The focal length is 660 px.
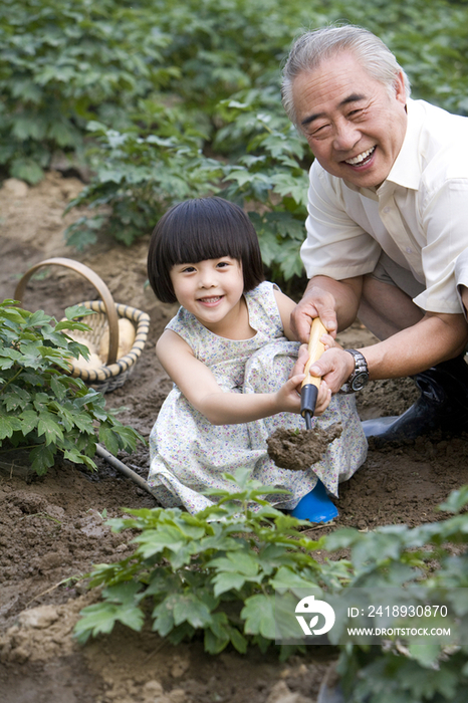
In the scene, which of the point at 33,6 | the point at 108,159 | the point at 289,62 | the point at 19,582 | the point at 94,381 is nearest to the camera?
the point at 19,582

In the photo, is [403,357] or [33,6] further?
[33,6]

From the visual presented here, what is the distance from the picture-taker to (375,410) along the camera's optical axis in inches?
121

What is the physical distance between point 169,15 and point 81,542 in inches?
231

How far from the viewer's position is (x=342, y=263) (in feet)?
9.17

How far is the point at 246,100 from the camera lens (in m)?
4.59

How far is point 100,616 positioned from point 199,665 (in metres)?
0.27

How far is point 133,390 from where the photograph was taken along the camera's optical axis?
137 inches

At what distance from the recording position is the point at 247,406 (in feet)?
7.12

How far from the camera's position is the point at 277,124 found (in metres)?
4.33

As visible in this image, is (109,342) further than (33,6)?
No

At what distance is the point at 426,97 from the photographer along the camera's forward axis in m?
5.50

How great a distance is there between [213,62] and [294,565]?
18.9 feet

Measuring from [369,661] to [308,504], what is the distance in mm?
1009

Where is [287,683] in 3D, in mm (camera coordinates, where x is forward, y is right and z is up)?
(1477, 120, -739)

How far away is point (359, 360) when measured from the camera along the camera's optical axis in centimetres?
229

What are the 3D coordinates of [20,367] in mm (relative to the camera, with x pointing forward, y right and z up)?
(2391, -769, -56)

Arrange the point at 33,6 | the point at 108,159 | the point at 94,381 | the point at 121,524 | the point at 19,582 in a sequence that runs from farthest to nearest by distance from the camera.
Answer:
the point at 33,6 → the point at 108,159 → the point at 94,381 → the point at 19,582 → the point at 121,524

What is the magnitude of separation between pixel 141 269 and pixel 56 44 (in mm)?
2413

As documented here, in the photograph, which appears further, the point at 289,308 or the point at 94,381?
the point at 94,381

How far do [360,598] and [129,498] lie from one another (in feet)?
4.39

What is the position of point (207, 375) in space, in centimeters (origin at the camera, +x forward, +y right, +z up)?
(240, -10, -9)

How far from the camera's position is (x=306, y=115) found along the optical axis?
7.35 ft
